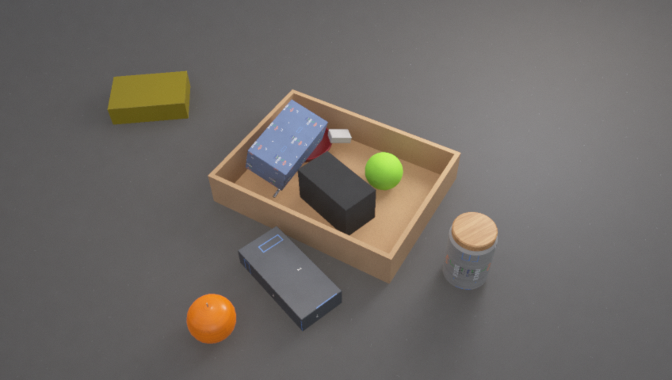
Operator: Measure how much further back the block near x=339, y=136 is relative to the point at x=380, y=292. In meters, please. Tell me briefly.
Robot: Approximately 0.19 meters.
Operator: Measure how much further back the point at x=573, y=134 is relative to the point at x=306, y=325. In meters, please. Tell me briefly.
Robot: Approximately 0.32 meters.
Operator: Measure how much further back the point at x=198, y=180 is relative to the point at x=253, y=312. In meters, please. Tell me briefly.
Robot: Approximately 0.21 meters.
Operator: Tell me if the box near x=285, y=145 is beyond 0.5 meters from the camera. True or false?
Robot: True.
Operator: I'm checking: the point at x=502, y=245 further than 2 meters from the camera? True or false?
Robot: False.
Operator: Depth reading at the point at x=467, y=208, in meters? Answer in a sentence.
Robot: It's 1.28 meters away.
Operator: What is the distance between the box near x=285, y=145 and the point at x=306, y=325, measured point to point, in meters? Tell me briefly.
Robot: 0.36 meters
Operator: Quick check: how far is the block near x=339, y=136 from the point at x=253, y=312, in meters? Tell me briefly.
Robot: Roughly 0.42 meters in a straight line.
